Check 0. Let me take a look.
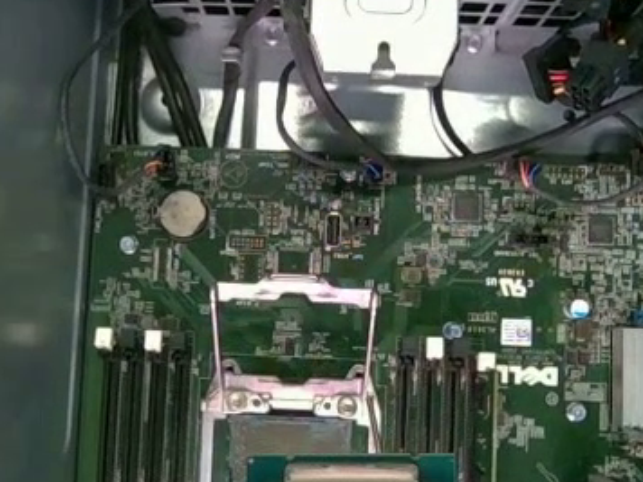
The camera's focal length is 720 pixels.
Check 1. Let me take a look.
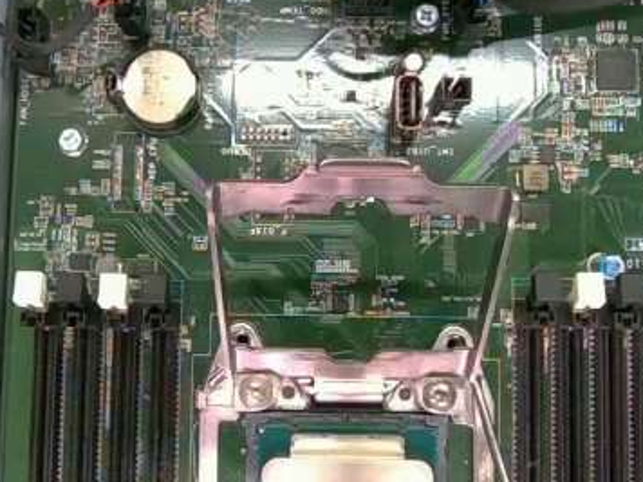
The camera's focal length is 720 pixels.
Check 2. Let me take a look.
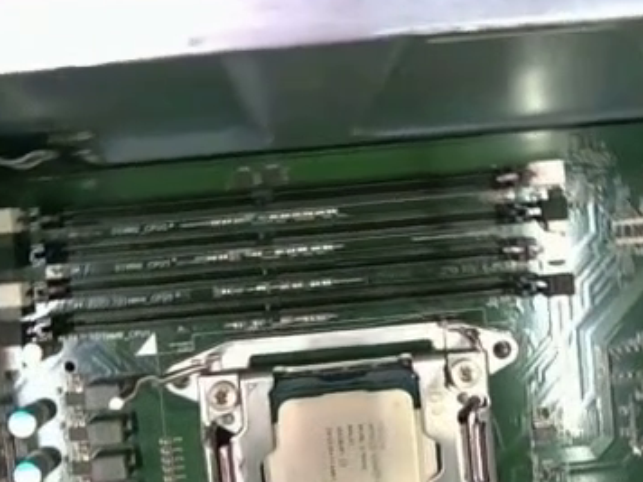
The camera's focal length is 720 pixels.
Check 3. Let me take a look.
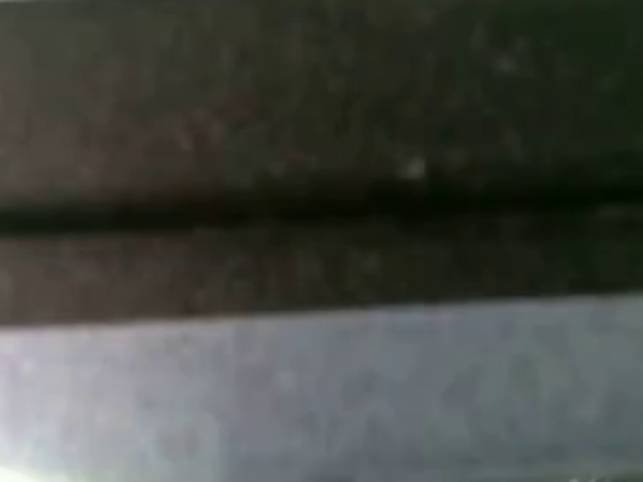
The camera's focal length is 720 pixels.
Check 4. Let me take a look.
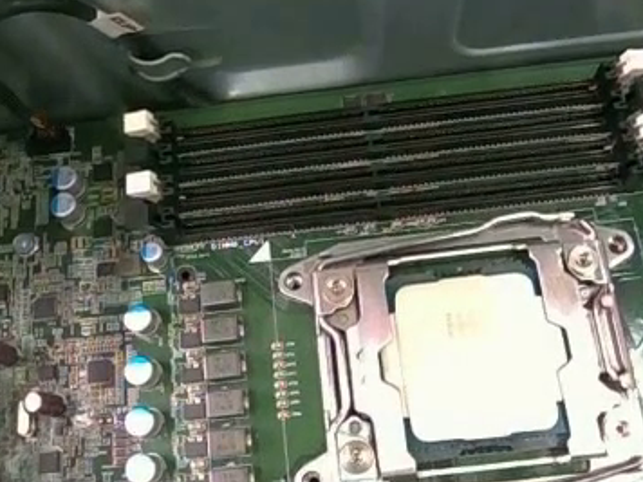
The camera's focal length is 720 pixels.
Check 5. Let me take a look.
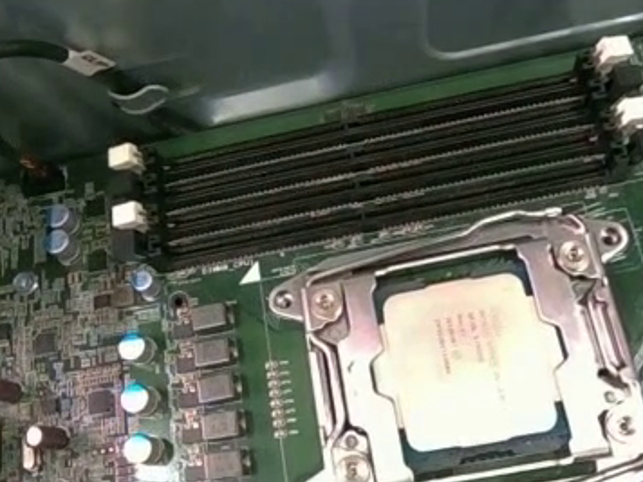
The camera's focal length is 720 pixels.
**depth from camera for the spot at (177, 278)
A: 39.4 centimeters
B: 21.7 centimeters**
B: 21.7 centimeters

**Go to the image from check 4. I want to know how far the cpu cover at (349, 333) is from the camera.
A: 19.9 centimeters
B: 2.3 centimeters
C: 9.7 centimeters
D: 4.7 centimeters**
A: 19.9 centimeters

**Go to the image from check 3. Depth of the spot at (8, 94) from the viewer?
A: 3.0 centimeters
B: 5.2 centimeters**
B: 5.2 centimeters

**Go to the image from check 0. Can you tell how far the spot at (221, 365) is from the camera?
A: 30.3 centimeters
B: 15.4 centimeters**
A: 30.3 centimeters

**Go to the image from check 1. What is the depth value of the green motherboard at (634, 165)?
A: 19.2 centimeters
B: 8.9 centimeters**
A: 19.2 centimeters

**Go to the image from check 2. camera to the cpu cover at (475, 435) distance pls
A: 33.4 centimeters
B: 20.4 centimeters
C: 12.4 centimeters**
B: 20.4 centimeters

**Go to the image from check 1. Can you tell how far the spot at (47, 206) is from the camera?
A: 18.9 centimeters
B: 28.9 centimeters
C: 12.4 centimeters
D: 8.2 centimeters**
A: 18.9 centimeters

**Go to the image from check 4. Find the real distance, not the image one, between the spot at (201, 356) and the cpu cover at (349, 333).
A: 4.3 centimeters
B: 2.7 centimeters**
A: 4.3 centimeters

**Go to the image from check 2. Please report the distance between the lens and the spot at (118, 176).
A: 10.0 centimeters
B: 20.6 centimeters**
B: 20.6 centimeters

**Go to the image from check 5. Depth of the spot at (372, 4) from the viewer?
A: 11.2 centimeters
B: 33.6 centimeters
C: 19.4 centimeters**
C: 19.4 centimeters

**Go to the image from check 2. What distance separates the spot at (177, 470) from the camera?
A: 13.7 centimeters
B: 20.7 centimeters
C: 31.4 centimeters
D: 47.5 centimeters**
B: 20.7 centimeters

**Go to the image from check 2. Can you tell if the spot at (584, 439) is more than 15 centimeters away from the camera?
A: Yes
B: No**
A: Yes

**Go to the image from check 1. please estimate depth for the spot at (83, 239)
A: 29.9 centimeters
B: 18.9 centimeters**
B: 18.9 centimeters

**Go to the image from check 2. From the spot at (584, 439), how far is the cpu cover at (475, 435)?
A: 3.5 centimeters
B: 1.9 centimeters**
A: 3.5 centimeters

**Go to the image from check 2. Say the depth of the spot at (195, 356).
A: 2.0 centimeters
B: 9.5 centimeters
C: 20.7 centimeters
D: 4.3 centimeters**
C: 20.7 centimeters

